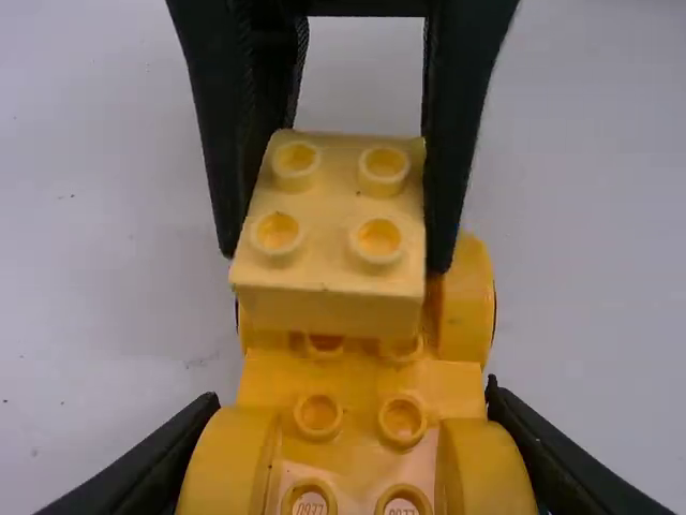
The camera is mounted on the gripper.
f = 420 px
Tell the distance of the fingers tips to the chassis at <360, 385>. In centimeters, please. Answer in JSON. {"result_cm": 1.3}
